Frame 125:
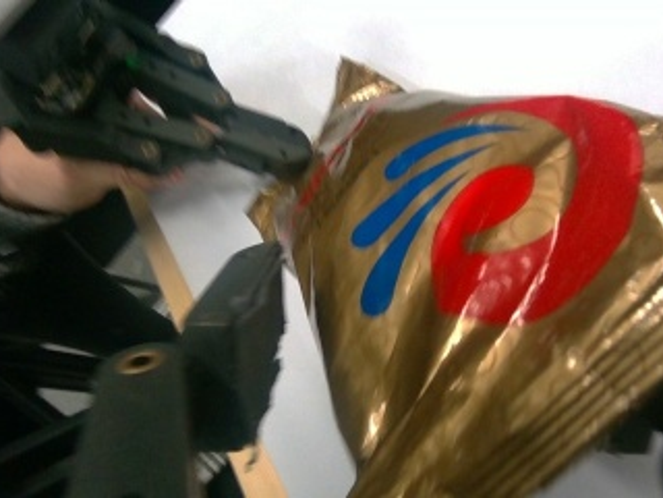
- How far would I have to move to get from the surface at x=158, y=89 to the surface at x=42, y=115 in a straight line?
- roughly 5 cm
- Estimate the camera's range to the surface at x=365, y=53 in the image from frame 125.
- roughly 23 cm
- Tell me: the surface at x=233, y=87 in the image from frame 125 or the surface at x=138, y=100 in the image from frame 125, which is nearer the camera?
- the surface at x=138, y=100 in the image from frame 125
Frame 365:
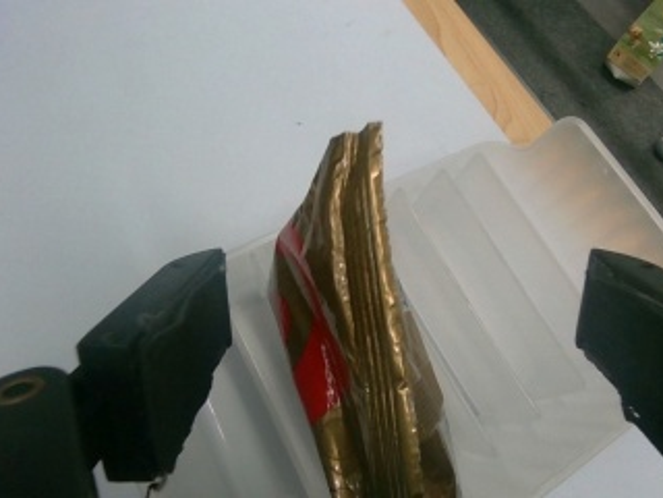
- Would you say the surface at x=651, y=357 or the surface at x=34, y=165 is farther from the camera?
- the surface at x=34, y=165
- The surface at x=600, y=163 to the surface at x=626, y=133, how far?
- roughly 113 cm
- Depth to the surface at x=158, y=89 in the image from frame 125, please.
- roughly 21 cm
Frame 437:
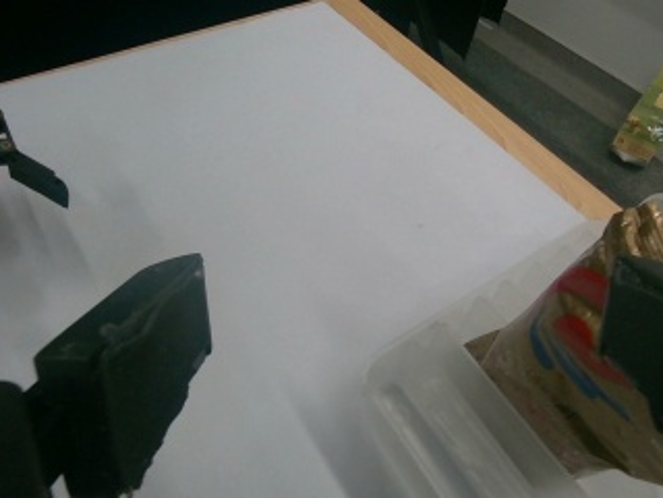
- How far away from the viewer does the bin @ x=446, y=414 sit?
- roughly 26 cm
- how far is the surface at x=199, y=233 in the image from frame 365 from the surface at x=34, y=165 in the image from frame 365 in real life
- roughly 11 cm
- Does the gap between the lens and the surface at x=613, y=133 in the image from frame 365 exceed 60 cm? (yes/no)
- yes
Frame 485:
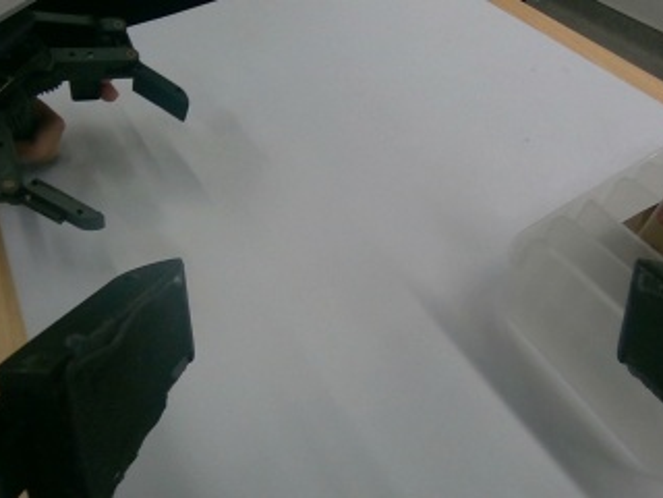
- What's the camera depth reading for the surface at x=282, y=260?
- roughly 30 cm
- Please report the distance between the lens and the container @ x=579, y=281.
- roughly 24 cm
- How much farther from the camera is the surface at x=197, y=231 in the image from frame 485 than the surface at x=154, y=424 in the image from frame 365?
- 25 cm
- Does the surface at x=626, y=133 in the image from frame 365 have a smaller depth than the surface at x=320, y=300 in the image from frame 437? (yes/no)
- no
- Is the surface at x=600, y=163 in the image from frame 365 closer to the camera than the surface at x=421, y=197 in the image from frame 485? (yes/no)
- yes
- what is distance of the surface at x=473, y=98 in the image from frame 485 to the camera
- roughly 38 cm
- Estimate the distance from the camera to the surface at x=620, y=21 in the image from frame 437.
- roughly 134 cm
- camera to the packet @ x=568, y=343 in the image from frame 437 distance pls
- roughly 15 cm
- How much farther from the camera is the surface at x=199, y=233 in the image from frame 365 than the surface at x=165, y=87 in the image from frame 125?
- 6 cm
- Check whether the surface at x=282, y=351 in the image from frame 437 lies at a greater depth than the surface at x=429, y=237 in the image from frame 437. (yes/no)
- no
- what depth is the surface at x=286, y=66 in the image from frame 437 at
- roughly 49 cm
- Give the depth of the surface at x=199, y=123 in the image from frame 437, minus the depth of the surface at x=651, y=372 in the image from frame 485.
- 36 cm
